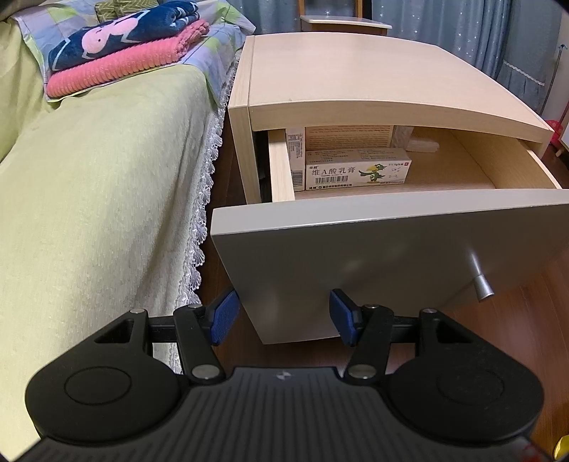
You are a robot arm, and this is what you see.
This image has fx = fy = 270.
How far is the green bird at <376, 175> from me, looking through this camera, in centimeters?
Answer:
The green bird at <376, 175> sits about 29.1 cm away.
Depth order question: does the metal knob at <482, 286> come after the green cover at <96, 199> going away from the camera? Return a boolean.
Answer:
false
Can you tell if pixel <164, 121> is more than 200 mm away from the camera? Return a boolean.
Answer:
true
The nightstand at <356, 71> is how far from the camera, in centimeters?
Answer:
Depth: 22.6 cm.
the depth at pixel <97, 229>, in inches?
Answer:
Looks like 9.2 in.
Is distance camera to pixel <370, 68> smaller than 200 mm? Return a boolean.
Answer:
false
